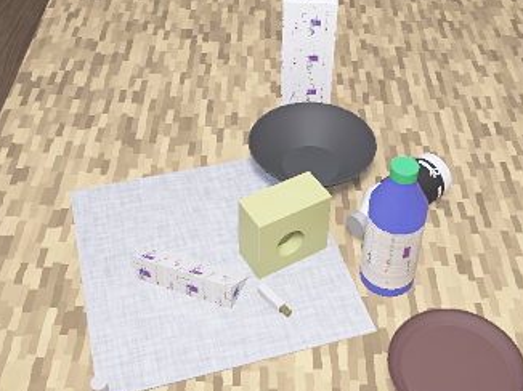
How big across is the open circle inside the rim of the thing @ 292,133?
16.8 cm

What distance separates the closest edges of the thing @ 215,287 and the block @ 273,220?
0.7 cm

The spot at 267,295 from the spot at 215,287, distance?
6.1 cm

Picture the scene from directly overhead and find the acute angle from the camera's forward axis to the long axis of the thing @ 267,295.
40 deg

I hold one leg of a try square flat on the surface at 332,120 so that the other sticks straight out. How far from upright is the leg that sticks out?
45 deg

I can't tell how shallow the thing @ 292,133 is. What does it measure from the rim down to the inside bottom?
4.3 cm

